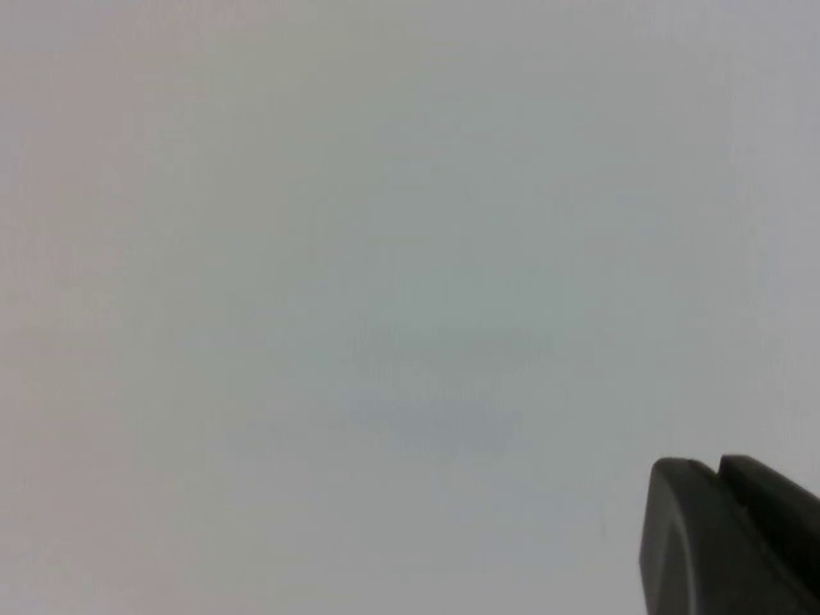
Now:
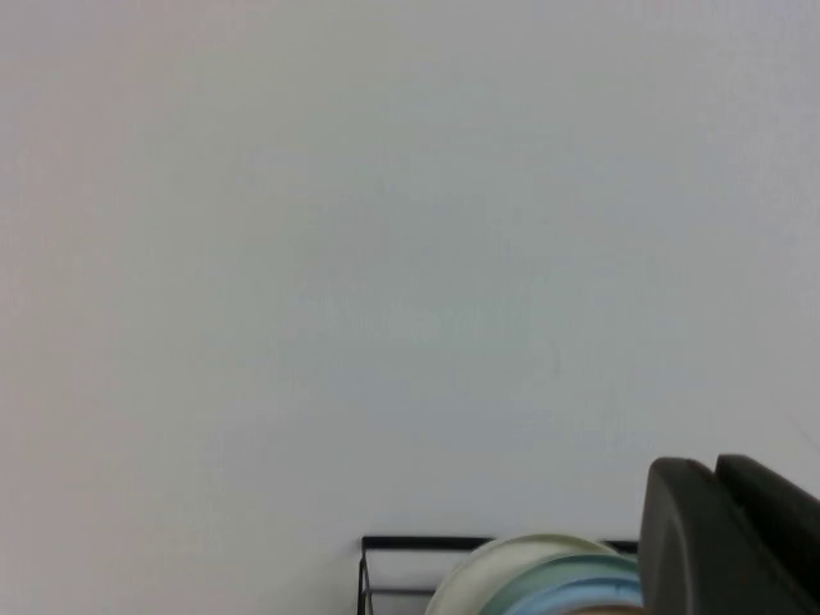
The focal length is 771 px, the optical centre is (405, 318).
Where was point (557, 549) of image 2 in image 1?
out of view
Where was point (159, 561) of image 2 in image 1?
out of view
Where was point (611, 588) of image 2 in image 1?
out of view
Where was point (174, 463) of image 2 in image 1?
out of view
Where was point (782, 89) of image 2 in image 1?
out of view
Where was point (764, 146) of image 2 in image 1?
out of view
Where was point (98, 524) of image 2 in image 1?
out of view
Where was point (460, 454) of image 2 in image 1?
out of view
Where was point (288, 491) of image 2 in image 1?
out of view
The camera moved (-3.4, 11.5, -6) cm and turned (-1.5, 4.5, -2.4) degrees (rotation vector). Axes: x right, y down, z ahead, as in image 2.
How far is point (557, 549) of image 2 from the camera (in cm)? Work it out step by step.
Same point in image 1: out of view, so can't triangulate
Depth by eye: about 57.0 cm
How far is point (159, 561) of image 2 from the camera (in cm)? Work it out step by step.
Same point in image 1: out of view, so can't triangulate
Depth by eye: about 64.4 cm
